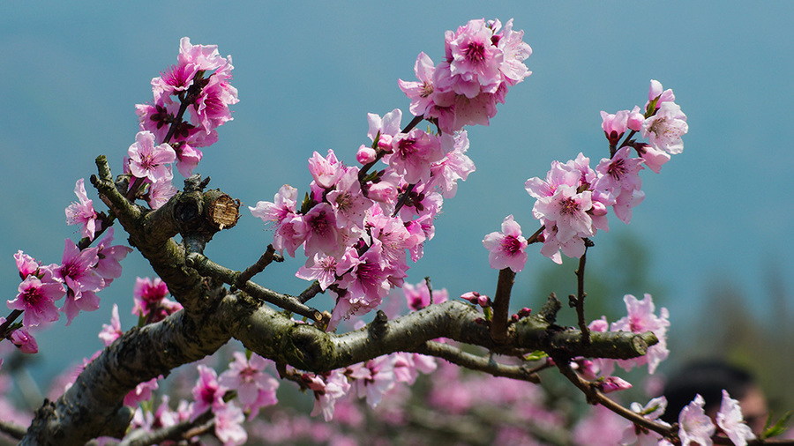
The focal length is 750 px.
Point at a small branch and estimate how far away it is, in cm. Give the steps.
Pixel: (250, 286)
Edges: (187, 258), (321, 318)
Size in pixels = √((321 − 187)² + (318 − 258)²) = 147 px
Real size ≈ 11.6 cm
Depth = focal length × real size / size in pixels = 750 × 11.6 / 147 = 59.2 cm
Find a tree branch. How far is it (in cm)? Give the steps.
Pixel: (476, 361)
Edges: (420, 345), (539, 380)
Size in pixels = √((539 − 420)² + (380 − 345)²) = 124 px
Real size ≈ 12.1 cm
Depth = focal length × real size / size in pixels = 750 × 12.1 / 124 = 73.2 cm
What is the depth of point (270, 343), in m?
0.609
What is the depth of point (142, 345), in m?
0.709
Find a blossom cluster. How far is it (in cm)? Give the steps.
Pixel: (408, 181)
Edges: (313, 278), (512, 22)
Size in pixels = √((512 − 313)² + (278 − 22)²) = 324 px
Real size ≈ 23.3 cm
Depth = focal length × real size / size in pixels = 750 × 23.3 / 324 = 53.9 cm
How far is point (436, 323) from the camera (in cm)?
69.0
